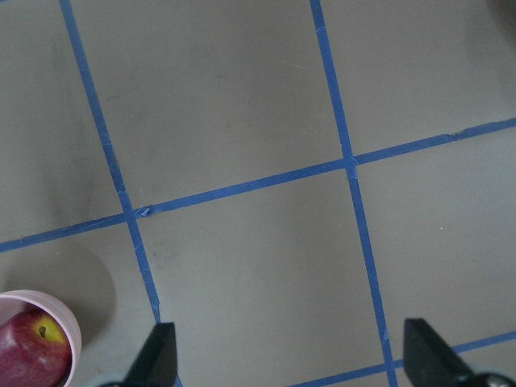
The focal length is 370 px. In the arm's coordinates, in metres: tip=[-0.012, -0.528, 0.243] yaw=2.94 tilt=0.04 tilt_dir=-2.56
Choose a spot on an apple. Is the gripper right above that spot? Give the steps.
Apple: at (35, 346)
Where the gripper would land: (267, 233)
Offset right in the picture: about -0.217 m
Offset up in the picture: about -0.090 m
Picture right, in the arm's axes = (cos(yaw), sin(yaw)) = (cos(2.94), sin(2.94)) = (-0.980, 0.200)
Picture up, in the arm's axes = (-sin(yaw), cos(yaw)) = (-0.200, -0.980)
Move = offset right * picture right + offset up * picture up = -0.217 * (-0.980, 0.200) + (-0.090) * (-0.200, -0.980) = (0.231, 0.045) m
Goal = tip + move = (-0.012, -0.528) + (0.231, 0.045) = (0.219, -0.483) m
Length of the move = sqrt(0.231^2 + 0.045^2) = 0.235 m
Lined up (within 0.02 m)? 0.235 >= 0.02, so no
